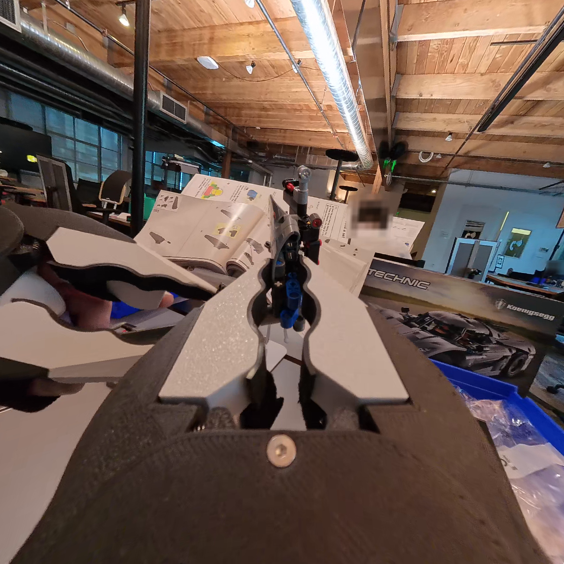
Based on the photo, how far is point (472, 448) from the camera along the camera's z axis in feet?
0.174

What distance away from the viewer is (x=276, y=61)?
3993 mm

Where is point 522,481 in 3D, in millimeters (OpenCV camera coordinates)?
(314, 261, 312)

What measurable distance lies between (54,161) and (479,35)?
12.765 feet

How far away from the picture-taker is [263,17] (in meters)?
3.176

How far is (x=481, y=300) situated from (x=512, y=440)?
22.2cm

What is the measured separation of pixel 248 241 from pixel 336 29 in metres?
3.346

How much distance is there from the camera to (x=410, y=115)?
4.735 m

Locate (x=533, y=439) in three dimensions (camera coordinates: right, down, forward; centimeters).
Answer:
(37.1, 23.3, 35.3)

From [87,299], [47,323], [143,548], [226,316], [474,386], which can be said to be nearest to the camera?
[143,548]

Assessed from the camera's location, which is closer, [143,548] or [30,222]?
[143,548]

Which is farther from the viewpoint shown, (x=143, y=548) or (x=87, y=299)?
(x=87, y=299)

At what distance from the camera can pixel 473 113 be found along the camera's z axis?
14.092 feet

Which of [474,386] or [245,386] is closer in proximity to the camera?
[245,386]

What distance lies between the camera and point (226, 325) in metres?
0.085

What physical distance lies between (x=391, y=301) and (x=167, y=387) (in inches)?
20.06

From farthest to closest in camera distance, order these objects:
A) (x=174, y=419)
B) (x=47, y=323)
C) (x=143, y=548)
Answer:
(x=47, y=323), (x=174, y=419), (x=143, y=548)

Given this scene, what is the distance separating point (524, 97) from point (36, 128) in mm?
8317

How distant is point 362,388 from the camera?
2.56 inches

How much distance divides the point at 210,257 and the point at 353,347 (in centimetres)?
42.2

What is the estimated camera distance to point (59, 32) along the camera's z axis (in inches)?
146.64

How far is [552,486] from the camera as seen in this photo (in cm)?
29.4

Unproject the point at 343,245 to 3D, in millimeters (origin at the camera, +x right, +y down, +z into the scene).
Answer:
(136, -80, 535)
